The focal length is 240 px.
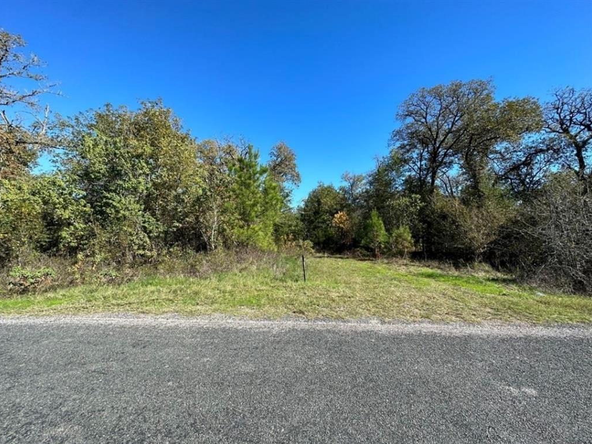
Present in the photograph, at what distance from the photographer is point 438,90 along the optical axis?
16.6 metres

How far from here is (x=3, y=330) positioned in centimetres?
345

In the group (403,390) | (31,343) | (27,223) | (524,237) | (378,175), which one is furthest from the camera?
(378,175)

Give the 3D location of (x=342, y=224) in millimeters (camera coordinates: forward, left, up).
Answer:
(22988, -4381, -237)

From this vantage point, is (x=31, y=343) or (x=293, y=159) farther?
(x=293, y=159)

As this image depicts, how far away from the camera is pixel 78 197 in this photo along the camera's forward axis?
8031 millimetres

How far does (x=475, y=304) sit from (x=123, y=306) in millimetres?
6558

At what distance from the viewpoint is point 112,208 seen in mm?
7927

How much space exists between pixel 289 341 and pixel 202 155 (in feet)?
55.0

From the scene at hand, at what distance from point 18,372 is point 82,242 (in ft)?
22.1

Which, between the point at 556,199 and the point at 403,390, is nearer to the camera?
the point at 403,390

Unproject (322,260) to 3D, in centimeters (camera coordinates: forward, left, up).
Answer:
(1505, -161, -242)

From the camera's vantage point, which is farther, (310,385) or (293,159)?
(293,159)

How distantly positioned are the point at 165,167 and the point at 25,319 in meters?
6.65

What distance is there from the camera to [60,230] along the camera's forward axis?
7.83 metres

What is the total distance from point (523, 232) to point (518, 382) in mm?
10591

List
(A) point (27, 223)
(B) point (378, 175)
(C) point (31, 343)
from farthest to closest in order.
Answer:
(B) point (378, 175) → (A) point (27, 223) → (C) point (31, 343)

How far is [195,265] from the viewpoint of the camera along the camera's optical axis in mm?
7797

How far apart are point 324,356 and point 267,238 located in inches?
322

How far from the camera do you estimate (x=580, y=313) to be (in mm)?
3978

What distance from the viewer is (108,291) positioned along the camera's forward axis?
5523mm

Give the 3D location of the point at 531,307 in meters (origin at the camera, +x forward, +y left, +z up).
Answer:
(4.32, -4.17, -1.52)

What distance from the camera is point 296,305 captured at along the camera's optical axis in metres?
4.49
